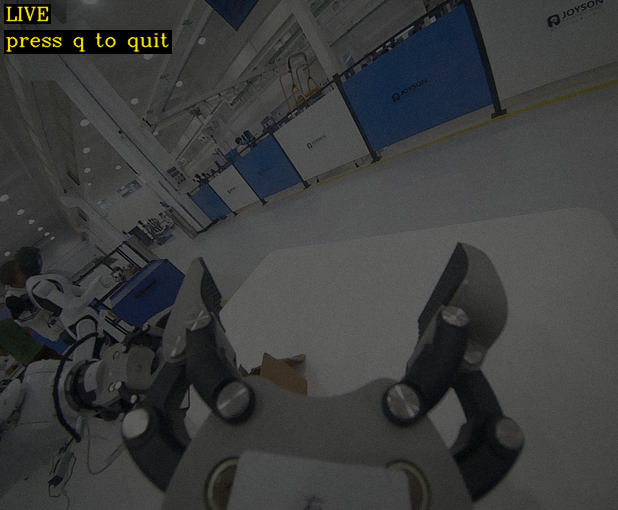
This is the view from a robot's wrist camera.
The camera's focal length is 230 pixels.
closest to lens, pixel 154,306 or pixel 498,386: pixel 498,386
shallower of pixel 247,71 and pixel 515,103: pixel 515,103
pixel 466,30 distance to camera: 2.0 meters
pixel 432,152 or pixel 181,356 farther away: pixel 432,152
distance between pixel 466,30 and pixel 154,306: 3.5 meters
